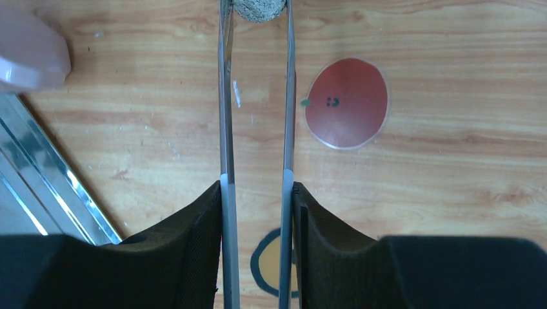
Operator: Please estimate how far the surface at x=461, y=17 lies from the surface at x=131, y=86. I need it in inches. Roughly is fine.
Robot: Roughly 13 in
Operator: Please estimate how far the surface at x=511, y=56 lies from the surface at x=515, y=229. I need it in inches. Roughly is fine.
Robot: Roughly 7 in
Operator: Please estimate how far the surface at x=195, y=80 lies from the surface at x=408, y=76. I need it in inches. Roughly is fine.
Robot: Roughly 8 in
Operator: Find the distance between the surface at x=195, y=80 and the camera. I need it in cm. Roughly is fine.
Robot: Roughly 28 cm
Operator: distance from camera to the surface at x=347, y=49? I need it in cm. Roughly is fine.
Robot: Roughly 26 cm
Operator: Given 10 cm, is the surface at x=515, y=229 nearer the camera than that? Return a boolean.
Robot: False
